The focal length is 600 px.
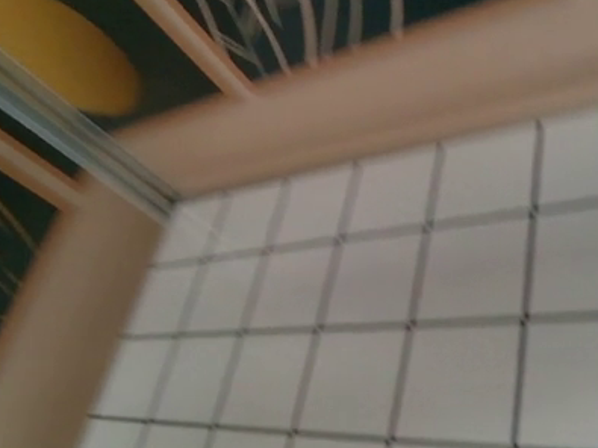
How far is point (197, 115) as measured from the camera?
73.4 centimetres

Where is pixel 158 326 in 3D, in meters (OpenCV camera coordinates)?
(-0.167, 0.123, 0.723)

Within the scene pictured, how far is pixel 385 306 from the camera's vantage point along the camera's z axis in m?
0.532

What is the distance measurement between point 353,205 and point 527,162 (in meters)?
0.185

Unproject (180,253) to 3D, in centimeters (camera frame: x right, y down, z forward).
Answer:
(-14.9, 3.9, 78.0)

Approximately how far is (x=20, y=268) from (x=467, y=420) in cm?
56.2

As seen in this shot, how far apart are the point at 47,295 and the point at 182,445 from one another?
0.287 meters

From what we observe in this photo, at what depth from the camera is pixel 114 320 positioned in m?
0.796

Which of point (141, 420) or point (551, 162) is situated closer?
point (551, 162)

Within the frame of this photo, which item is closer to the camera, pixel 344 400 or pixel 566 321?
pixel 566 321

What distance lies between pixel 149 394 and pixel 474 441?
38.6 cm

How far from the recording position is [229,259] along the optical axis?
0.710m

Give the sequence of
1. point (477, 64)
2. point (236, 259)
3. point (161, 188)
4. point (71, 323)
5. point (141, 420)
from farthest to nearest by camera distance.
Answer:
point (161, 188) → point (71, 323) → point (236, 259) → point (141, 420) → point (477, 64)

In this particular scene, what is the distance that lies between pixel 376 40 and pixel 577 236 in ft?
0.841

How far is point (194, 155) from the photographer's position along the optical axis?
807mm

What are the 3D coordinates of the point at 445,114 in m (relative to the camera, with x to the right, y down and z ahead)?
(0.150, -0.111, 0.609)

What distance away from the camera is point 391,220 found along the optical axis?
23.09 inches

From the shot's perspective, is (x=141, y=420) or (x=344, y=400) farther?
(x=141, y=420)

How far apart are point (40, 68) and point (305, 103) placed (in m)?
0.322

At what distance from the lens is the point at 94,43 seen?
2.228 feet

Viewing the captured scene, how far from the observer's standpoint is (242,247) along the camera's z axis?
0.707m

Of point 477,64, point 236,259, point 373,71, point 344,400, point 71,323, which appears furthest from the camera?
point 71,323

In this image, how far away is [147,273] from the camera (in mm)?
802
